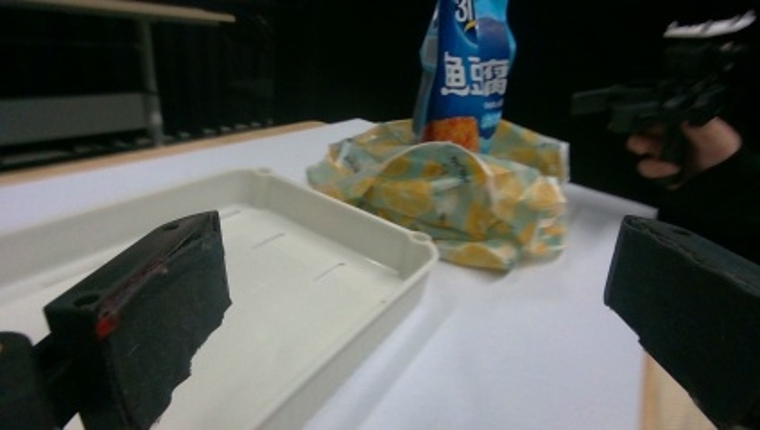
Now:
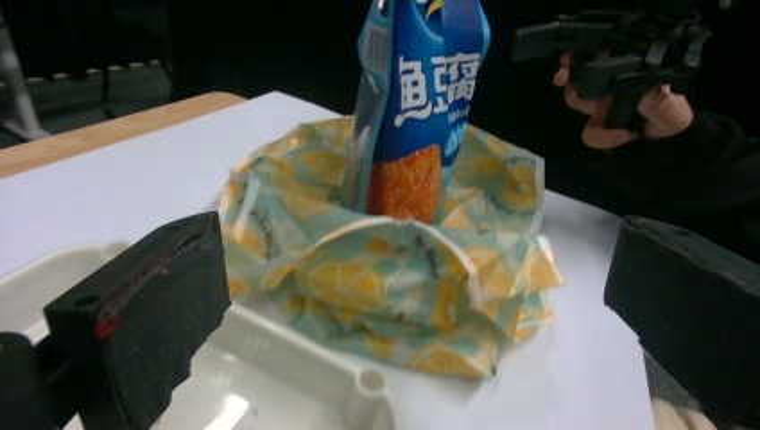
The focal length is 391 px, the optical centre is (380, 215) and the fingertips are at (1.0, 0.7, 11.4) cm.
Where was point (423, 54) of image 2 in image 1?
[463, 54]
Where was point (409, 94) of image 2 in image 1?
[452, 77]
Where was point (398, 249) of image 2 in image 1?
[443, 173]
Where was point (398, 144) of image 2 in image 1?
[444, 108]
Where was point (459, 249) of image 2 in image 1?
[481, 161]
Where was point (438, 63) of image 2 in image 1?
[474, 61]
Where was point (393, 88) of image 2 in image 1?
[440, 69]
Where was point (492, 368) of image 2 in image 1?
[509, 259]
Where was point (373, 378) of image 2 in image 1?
[421, 237]
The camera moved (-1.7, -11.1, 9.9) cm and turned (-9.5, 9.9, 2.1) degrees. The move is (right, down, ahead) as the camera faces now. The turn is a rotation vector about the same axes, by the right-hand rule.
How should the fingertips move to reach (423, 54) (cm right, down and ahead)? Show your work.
In image 1: (463, 54)
Lens distortion: small
Without the rotation = (463, 54) rotated by (9.5, -9.9, -2.1) degrees = (391, -26)
Disparity in y = -26 - 54 = -80 px
Pixels from centre = -26 - 215 = -241 px
Depth = (focal length * move down - pixels from centre * move ahead) / disparity = (391 * (-11.1) - (-241) * 9.9) / (-80) = (-4340.1 - (-2385.9)) / (-80) = -1954.2 / (-80) = 24.4 cm
Right of the camera = (x - centre x) * depth / focal length = (423 - 380) * 24.4 / 391 = 2.7 cm
Down from the camera = (y - centre y) * depth / focal length = (54 - 215) * 24.4 / 391 = -10.0 cm
Offset = (right, down, depth) - fingertips = (2.7, -10.0, 24.4) - (1.0, 0.7, 11.4) = (1.7, -10.7, 13.0) cm
Would the fingertips close on that exact spot? no
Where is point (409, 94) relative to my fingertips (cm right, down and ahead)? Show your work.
In image 1: (452, 77)
Lens distortion: small
Without the rotation = (452, 77) rotated by (9.5, -9.9, -2.1) degrees = (380, 0)
Disparity in y = 0 - 94 = -94 px
Pixels from centre = 0 - 215 = -215 px
Depth = (focal length * move down - pixels from centre * move ahead) / disparity = (391 * (-11.1) - (-215) * 9.9) / (-94) = (-4340.1 - (-2128.5)) / (-94) = -2211.6 / (-94) = 23.5 cm
Right of the camera = (x - centre x) * depth / focal length = (409 - 380) * 23.5 / 391 = 1.7 cm
Down from the camera = (y - centre y) * depth / focal length = (94 - 215) * 23.5 / 391 = -7.3 cm
Offset = (right, down, depth) - fingertips = (1.7, -7.3, 23.5) - (1.0, 0.7, 11.4) = (0.7, -8.0, 12.1) cm
Would the fingertips close on that exact spot? no
